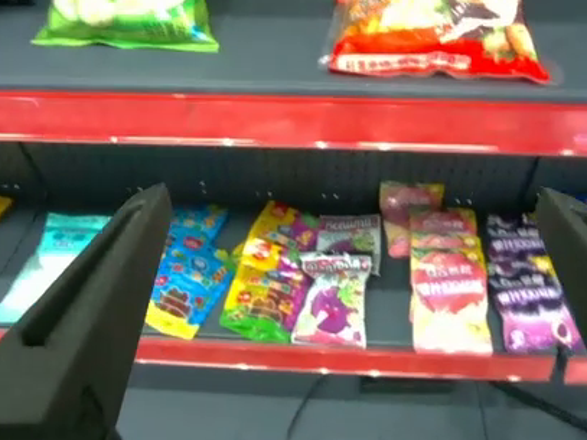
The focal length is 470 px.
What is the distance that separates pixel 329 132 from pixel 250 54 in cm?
11.1

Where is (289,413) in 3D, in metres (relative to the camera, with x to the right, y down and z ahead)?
(-0.007, 0.404, 0.997)

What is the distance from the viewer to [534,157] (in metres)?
0.769

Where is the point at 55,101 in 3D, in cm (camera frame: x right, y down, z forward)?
(-19.3, -9.6, 40.2)

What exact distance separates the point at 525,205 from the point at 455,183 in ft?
0.452

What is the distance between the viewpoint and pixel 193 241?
0.797 metres

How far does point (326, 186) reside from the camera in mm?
854

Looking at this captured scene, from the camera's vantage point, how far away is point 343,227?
82.4 cm

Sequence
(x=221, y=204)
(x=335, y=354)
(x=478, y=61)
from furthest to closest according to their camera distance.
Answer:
(x=221, y=204), (x=335, y=354), (x=478, y=61)

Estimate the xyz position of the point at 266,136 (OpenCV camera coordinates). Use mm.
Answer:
(-21, -67, 391)

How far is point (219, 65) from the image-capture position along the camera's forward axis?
415mm

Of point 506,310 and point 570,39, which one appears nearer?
point 570,39

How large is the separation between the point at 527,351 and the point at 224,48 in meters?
0.564

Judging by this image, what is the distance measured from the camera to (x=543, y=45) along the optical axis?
1.385 ft

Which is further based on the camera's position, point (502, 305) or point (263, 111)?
point (502, 305)

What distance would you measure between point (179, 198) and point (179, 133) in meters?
0.513

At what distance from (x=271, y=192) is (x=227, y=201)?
87 millimetres

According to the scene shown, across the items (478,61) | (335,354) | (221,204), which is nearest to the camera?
(478,61)

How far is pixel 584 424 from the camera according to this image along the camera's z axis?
3.152 feet

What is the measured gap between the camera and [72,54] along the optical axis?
441mm

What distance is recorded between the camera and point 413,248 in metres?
0.751

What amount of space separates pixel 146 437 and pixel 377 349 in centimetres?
57.2

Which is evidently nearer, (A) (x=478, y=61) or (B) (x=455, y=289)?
(A) (x=478, y=61)
